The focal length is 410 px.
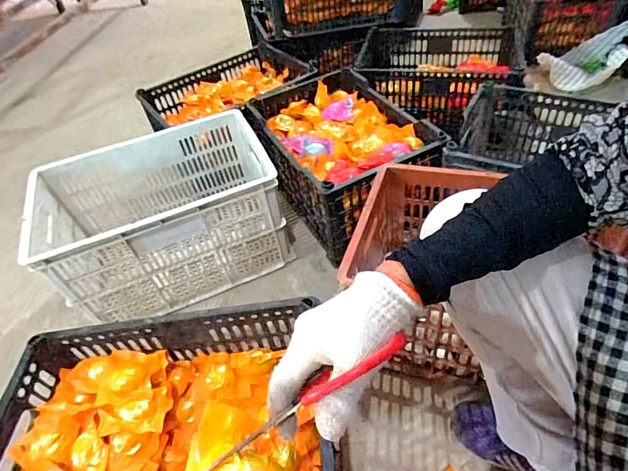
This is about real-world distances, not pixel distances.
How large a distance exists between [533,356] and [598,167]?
0.610 feet

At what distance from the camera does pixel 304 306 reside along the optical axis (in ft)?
1.97

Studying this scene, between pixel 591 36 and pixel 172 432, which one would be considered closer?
pixel 172 432

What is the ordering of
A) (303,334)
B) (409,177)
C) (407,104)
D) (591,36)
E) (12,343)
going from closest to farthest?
1. (303,334)
2. (409,177)
3. (12,343)
4. (407,104)
5. (591,36)

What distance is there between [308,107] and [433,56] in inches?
19.07

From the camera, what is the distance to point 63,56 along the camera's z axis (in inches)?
73.97

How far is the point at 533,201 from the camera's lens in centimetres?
33.0

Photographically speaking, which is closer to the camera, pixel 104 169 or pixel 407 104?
pixel 104 169

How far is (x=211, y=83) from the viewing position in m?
1.27

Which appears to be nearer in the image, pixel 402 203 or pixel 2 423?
pixel 2 423

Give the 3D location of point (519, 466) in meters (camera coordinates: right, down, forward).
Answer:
(0.296, 0.331, 0.568)

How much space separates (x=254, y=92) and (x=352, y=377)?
105.4 cm

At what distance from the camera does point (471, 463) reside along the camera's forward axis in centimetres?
63.3

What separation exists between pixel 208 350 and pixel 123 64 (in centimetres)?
177.9

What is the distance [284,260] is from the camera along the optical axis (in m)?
0.97

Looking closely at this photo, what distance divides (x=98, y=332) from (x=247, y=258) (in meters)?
0.37

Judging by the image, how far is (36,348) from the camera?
2.076ft

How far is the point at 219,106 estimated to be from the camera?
1.14 m

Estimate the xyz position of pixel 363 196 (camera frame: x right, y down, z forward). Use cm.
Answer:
(10.7, -8.3, 85.5)

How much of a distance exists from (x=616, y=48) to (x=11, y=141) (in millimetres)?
2089

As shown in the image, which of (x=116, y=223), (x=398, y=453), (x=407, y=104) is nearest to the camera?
(x=398, y=453)

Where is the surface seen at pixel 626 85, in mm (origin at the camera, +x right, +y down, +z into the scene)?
(962, -463, 1201)

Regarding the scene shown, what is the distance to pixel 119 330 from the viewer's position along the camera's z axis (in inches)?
25.21
